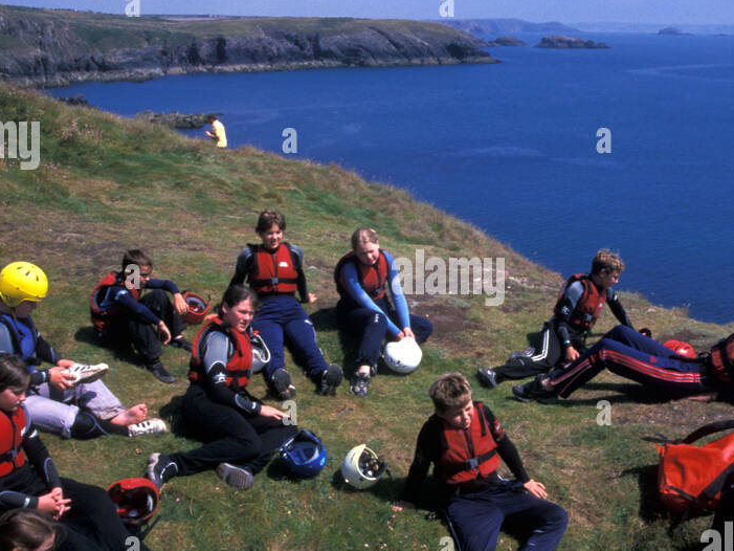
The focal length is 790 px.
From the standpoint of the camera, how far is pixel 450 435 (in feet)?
23.2

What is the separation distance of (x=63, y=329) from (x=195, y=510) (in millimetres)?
4591

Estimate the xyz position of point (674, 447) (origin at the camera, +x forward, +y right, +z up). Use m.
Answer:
(7.73, 3.17, -1.77)

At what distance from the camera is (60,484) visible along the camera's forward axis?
6.96 metres

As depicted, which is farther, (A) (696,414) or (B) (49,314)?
(B) (49,314)

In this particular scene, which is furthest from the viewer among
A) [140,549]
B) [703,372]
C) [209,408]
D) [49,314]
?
[49,314]

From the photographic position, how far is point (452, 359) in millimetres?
11589

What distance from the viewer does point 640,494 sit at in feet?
26.1

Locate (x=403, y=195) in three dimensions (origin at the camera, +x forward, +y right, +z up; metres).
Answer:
(25.20, 1.22, 2.52)

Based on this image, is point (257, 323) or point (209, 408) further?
point (257, 323)

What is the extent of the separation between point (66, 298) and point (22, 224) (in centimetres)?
396

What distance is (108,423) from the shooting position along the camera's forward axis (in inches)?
343

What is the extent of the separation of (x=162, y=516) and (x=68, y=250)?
796cm

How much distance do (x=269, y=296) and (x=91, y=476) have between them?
3.54 m

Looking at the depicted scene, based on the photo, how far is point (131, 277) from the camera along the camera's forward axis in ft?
34.0

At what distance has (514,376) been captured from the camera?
35.9ft

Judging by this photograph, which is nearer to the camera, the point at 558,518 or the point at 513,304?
the point at 558,518

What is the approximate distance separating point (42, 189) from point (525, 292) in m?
10.4

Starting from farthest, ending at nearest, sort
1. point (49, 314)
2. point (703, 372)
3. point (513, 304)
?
point (513, 304) → point (49, 314) → point (703, 372)

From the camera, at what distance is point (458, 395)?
6697mm

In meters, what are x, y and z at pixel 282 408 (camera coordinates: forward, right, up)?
(9.45, -0.99, -1.59)

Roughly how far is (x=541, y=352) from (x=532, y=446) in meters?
2.12

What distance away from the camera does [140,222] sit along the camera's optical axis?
1672cm
